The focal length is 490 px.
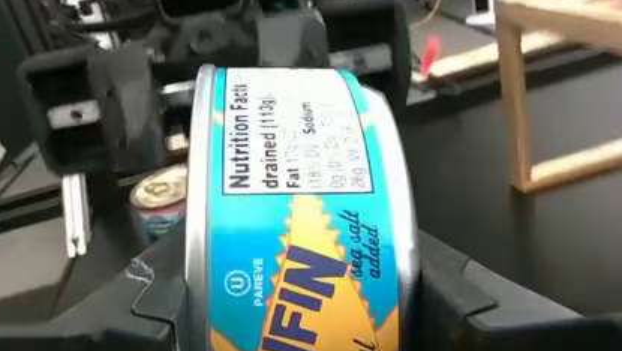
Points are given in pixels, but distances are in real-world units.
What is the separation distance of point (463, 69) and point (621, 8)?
38.5 centimetres

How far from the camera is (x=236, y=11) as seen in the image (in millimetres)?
239

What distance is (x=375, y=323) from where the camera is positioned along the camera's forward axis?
0.07m

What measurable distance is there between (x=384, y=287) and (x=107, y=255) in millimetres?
501

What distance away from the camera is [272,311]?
0.07m

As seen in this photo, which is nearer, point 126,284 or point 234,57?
point 126,284

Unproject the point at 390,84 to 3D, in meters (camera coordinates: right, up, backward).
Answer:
(0.038, 0.044, -0.243)

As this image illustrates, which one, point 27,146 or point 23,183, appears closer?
point 23,183

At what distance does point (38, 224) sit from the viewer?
622 mm

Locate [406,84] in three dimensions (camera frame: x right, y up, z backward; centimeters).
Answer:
(4.4, 4.3, -23.6)

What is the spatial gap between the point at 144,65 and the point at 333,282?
0.16m

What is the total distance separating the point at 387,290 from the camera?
2.94 inches

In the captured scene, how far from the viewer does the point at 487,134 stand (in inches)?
22.27

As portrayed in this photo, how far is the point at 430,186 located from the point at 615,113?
21.3cm

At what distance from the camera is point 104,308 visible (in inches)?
2.39

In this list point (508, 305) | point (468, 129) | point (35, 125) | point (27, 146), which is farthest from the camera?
point (27, 146)

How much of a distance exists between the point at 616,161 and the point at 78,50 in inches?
17.61

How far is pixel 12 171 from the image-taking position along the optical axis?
3.17m

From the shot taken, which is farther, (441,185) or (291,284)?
(441,185)

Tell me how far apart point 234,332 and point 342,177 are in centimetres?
2.8

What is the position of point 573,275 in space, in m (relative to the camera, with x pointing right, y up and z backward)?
(0.176, -0.067, -0.361)

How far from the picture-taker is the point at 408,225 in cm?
7.9

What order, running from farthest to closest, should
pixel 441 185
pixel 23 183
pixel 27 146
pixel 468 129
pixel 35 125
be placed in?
pixel 27 146 > pixel 23 183 > pixel 468 129 > pixel 441 185 > pixel 35 125
